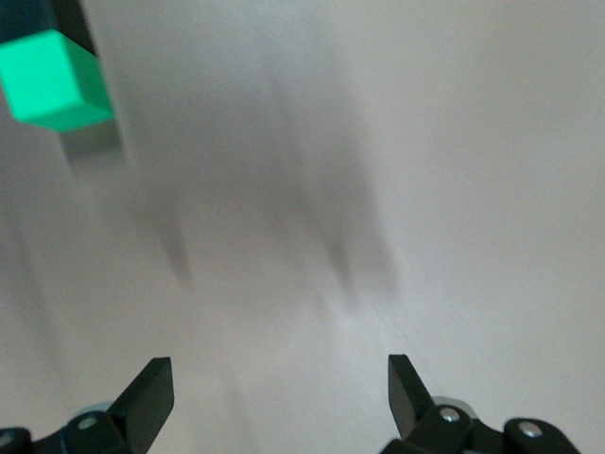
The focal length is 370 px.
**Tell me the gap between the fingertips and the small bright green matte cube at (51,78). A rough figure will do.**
17 centimetres

